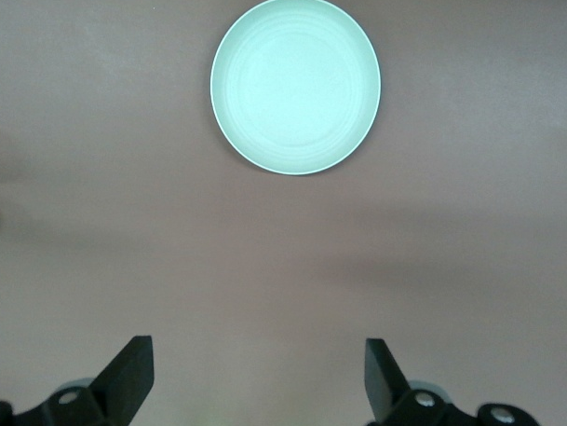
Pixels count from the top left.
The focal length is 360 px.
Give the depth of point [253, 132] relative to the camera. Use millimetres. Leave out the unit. 503
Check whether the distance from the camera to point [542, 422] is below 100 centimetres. yes
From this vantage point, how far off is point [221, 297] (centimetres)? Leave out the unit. 57.5
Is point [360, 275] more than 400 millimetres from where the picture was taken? yes
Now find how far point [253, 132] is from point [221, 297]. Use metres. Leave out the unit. 0.264
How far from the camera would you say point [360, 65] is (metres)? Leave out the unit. 0.478
